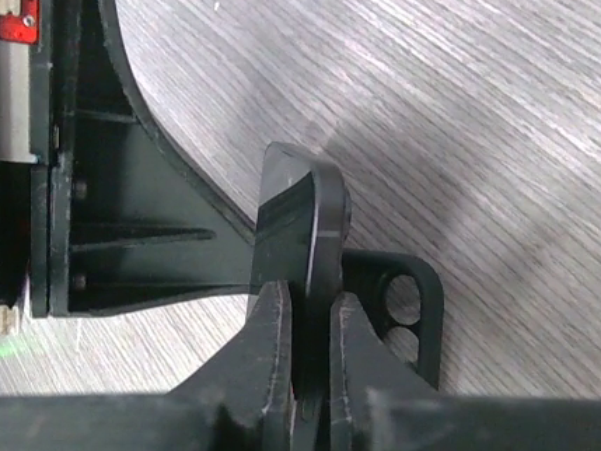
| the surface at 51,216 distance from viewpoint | 15 centimeters |
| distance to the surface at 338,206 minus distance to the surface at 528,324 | -4 centimeters |
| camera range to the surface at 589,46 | 15 centimeters |
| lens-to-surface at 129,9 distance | 28 centimeters |
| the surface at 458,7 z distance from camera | 18 centimeters |
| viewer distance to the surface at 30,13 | 13 centimeters |
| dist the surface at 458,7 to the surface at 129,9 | 18 centimeters |
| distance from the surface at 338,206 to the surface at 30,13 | 8 centimeters |
